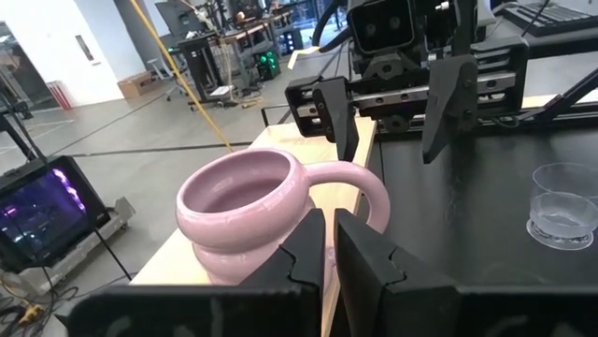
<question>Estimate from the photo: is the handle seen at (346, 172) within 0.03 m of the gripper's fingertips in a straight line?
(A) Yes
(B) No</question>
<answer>B</answer>
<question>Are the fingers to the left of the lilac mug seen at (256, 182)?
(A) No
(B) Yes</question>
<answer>A</answer>
